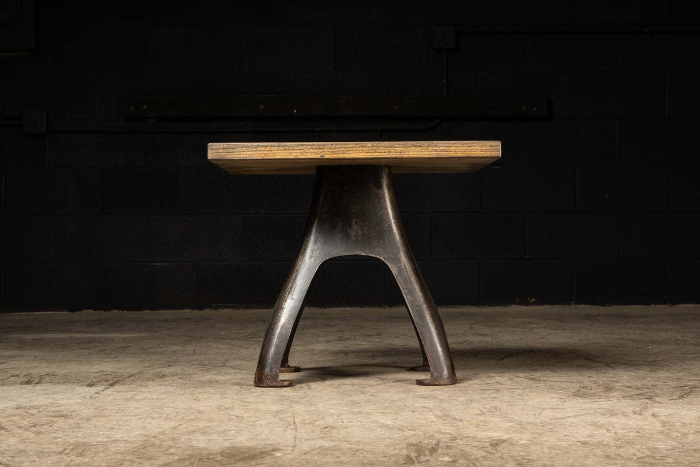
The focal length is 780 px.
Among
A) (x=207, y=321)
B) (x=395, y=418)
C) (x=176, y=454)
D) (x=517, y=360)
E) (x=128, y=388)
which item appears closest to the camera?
(x=176, y=454)

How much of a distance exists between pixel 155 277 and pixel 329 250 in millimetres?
2098

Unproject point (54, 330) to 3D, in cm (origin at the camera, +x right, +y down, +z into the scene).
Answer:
(-115, 38, 306)

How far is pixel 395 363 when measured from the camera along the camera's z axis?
2195 mm

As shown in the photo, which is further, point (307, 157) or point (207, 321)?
point (207, 321)

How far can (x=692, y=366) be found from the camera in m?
2.09

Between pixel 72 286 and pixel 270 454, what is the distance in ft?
9.06

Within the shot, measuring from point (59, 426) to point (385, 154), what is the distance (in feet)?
2.75

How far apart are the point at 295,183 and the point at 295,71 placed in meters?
0.55

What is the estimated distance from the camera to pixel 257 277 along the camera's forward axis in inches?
148

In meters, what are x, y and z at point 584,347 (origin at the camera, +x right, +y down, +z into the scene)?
(0.75, 0.36, 2.48)

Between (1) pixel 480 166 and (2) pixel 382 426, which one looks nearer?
(2) pixel 382 426

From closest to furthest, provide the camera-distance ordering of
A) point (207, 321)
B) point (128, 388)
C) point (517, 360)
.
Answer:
point (128, 388)
point (517, 360)
point (207, 321)

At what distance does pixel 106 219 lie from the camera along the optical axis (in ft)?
12.3

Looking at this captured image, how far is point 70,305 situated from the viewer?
3.74m

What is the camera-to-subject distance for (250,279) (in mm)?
3753

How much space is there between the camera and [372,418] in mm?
1506

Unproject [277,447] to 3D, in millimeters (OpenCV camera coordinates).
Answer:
(-120, 355, 1300)

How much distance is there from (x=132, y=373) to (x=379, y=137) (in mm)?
2035

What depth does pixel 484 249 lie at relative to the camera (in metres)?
3.78

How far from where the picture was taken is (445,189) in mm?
3787

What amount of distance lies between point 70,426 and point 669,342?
1.94 metres
